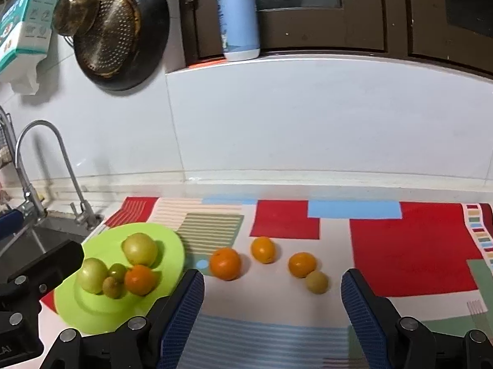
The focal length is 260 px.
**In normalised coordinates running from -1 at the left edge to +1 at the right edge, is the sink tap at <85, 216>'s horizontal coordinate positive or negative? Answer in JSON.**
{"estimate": "negative"}

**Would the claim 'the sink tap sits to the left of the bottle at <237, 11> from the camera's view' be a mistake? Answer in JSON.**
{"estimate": "no"}

